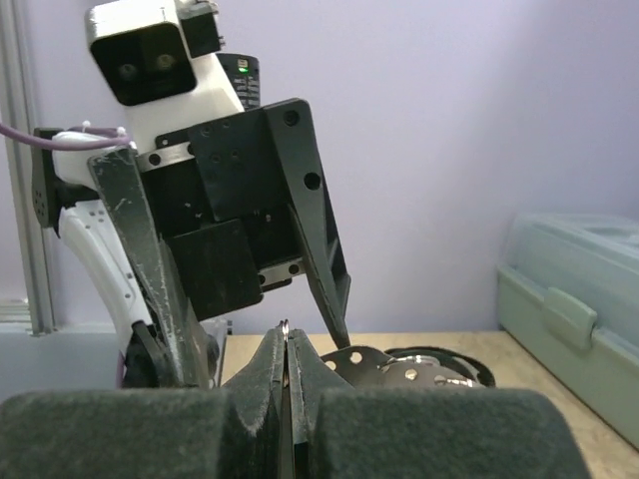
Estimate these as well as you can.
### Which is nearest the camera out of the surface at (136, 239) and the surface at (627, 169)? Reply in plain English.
Pretty sure it's the surface at (136, 239).

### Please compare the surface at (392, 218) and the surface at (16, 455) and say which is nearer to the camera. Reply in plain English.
That's the surface at (16, 455).

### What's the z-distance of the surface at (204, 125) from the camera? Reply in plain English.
About 20.1 centimetres from the camera.

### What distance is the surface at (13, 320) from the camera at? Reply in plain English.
70.2 centimetres.

